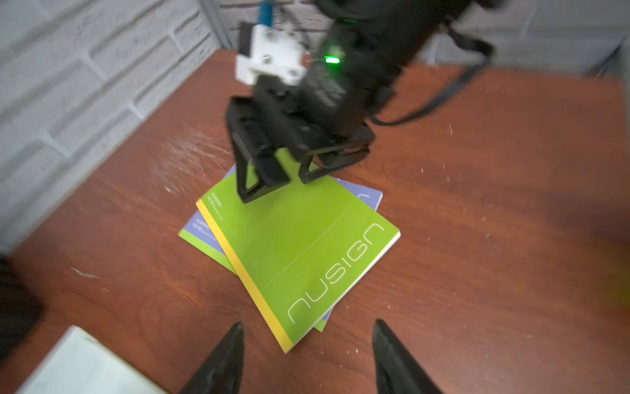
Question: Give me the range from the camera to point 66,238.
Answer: 0.366 meters

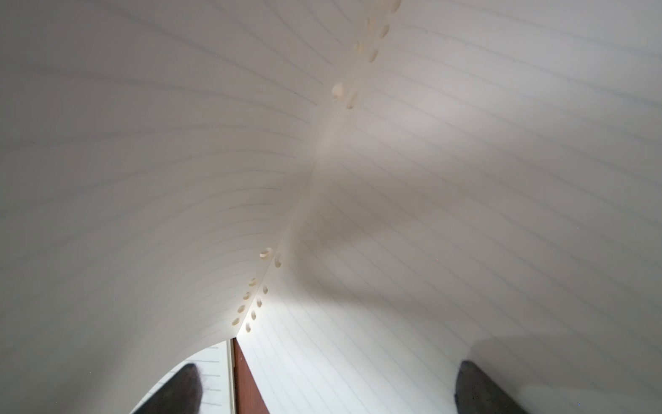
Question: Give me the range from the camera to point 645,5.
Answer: 0.072 meters

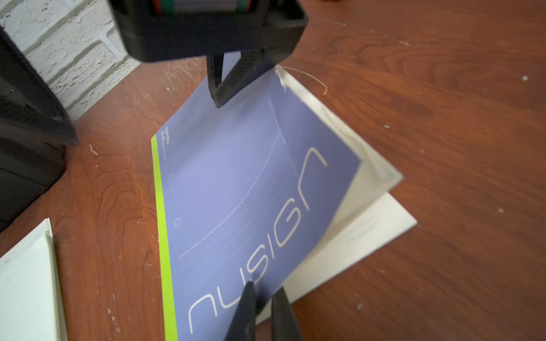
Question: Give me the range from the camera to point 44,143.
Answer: 0.278 meters

